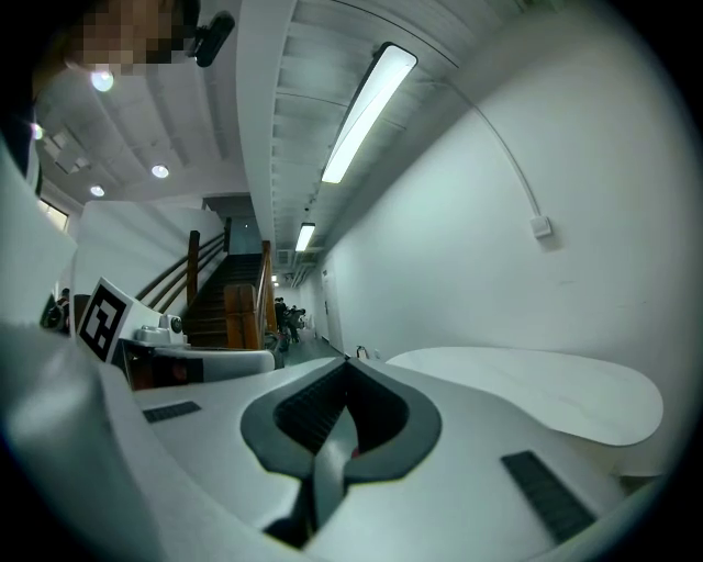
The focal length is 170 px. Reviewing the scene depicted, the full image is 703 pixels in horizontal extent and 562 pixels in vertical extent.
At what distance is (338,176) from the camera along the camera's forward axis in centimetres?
135.2

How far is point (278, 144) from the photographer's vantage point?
1206 mm

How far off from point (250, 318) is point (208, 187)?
205.19 inches

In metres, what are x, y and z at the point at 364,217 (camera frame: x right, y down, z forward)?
(0.180, -0.744, 2.041)

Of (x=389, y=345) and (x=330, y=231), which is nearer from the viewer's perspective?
(x=389, y=345)

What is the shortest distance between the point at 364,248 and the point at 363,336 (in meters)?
1.225

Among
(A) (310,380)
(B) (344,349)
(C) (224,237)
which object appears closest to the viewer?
(A) (310,380)

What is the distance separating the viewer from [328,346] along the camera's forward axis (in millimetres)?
3733

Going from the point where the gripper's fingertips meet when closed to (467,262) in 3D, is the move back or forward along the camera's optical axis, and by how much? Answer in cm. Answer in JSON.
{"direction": "forward", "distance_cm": 77.3}

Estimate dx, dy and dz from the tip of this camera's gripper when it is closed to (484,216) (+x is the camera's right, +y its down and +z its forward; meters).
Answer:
(0.754, -0.383, 0.635)

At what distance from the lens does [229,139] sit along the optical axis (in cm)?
250.3

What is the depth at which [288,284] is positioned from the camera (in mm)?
4396

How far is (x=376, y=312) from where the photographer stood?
1934 mm

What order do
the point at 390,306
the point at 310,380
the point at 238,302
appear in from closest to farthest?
the point at 310,380, the point at 238,302, the point at 390,306

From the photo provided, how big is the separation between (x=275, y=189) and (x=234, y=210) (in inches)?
140.85

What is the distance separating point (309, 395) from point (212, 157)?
511.2 cm

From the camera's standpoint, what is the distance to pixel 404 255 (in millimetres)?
1413

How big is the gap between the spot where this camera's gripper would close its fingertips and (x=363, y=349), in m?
2.332

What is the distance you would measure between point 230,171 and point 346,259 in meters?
4.068

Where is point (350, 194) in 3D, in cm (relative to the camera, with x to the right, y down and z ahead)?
(1.4, -117.7, 225.6)

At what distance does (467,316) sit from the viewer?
89.0cm

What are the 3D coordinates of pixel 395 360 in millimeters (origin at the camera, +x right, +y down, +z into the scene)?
(268, 492, 889)

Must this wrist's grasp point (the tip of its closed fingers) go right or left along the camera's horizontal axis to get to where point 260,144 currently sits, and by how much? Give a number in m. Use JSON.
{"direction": "left", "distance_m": 0.712}

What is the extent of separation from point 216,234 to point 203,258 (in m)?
1.046

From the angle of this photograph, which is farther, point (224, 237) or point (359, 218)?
point (224, 237)

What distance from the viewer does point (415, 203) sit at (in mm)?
1225
